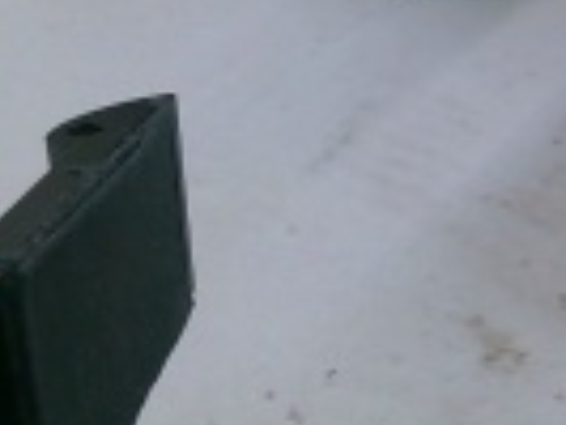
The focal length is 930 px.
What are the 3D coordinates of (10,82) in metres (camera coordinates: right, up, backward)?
(-0.095, 0.047, -0.345)

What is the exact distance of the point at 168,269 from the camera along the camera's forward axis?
0.099m

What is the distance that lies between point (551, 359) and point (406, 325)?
0.042 m

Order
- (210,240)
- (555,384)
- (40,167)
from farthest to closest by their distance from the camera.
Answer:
1. (40,167)
2. (210,240)
3. (555,384)

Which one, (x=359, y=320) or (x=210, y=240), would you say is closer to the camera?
(x=359, y=320)

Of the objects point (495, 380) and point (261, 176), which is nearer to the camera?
point (495, 380)

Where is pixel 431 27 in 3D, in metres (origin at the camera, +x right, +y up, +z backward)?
(0.065, 0.080, -0.390)

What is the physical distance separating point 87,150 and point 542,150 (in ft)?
0.870

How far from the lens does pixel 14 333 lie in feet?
0.235

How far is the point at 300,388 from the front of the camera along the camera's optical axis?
25.0 cm

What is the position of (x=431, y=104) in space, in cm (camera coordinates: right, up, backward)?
(5.8, 4.2, -34.9)

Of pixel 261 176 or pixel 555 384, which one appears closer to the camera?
pixel 555 384

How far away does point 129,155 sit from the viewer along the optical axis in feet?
0.294

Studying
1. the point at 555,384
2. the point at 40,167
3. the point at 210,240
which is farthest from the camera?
the point at 40,167

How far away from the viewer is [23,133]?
324 mm

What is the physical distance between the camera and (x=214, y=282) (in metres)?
0.277

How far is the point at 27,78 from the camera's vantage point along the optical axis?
1.139 ft

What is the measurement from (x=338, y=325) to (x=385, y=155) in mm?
80

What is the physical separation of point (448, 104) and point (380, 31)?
55 millimetres

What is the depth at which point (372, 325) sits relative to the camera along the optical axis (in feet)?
0.875

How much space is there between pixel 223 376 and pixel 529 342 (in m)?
0.087

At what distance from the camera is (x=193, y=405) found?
245 millimetres

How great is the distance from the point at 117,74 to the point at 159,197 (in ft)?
0.866
